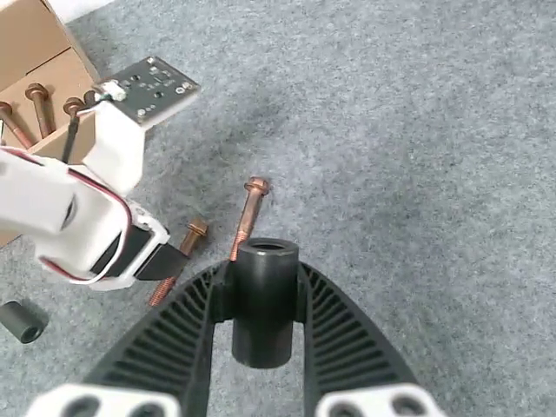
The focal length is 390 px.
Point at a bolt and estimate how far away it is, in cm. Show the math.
Position in the image: (257, 187)
Opposite edges: (231, 247), (260, 178)
Size in the image = √((260 − 231)² + (247 − 178)²) = 75 px
Real size ≈ 6.0 cm
Distance from the camera = focal length × real size / size in the image = 390 × 6.0 / 75 = 31.2 cm
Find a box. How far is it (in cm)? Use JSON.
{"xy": [39, 51], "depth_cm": 41.6}
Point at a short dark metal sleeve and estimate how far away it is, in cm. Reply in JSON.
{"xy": [23, 325], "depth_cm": 30.1}
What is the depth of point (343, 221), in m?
0.306
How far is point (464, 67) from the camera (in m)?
0.339
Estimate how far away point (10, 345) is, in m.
0.313
